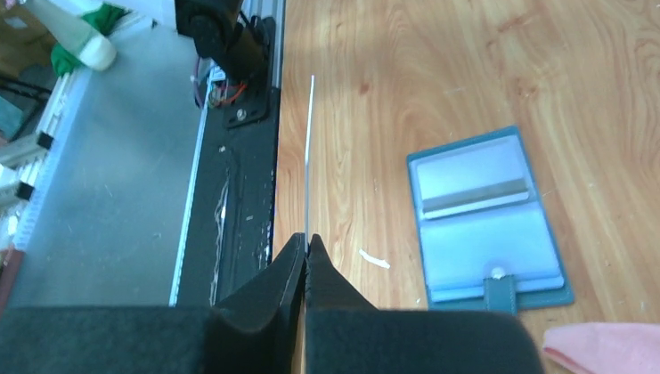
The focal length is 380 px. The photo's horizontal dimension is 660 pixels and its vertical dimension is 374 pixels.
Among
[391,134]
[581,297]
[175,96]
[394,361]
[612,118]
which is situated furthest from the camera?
[175,96]

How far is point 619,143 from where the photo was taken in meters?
0.31

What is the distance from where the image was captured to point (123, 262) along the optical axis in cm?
48.9

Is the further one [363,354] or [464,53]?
[464,53]

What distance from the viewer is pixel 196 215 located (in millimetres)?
470

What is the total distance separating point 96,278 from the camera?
497 millimetres

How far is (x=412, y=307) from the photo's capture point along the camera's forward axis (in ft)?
1.05

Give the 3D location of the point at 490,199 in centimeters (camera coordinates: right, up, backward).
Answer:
(13.5, -1.1, -32.6)

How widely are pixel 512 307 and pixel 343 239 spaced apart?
15.9 centimetres

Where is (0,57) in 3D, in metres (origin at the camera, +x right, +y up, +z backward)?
(-2.446, 0.962, -2.778)

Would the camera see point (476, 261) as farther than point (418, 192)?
No

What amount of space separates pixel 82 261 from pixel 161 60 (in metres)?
0.38

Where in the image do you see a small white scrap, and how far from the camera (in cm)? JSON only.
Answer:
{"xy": [375, 260], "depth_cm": 35.3}

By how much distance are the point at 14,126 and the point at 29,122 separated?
0.10 metres

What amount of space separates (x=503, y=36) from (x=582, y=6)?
0.07m

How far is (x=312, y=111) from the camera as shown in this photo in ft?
1.55

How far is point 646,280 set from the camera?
0.873 feet

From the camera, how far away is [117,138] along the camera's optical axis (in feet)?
2.07
